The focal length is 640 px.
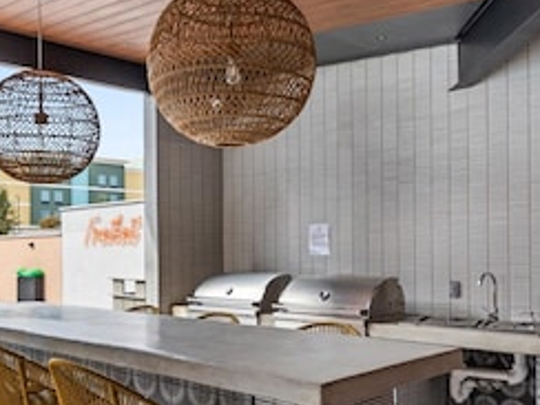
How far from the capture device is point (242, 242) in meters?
5.31

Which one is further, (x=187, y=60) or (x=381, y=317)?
(x=381, y=317)

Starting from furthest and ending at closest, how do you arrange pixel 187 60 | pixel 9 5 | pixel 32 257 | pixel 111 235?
pixel 32 257 → pixel 111 235 → pixel 9 5 → pixel 187 60

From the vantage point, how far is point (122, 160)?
2215cm

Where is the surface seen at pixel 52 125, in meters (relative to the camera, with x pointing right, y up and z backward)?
(-1.00, 0.35, -2.87)

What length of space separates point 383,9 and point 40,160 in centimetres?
214

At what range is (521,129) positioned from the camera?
13.0ft

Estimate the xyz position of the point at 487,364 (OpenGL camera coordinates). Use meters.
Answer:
(1.35, -1.01, -4.04)

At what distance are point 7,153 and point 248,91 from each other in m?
1.37

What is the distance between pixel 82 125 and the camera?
294 cm

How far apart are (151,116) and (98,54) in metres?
0.62

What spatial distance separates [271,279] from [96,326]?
79.5 inches

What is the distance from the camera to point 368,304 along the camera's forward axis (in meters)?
3.94

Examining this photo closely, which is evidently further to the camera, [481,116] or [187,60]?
[481,116]

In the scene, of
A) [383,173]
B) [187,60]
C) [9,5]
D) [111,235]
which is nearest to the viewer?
[187,60]

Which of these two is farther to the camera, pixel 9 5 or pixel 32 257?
pixel 32 257

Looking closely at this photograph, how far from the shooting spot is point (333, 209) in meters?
4.79

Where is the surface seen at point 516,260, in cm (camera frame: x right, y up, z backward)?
(148, -35, -395)

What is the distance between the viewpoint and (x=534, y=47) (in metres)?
3.95

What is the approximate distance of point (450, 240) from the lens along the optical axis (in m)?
4.23

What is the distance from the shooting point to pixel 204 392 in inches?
90.3

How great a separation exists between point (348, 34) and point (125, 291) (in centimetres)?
313

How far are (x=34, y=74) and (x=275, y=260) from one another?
270 centimetres
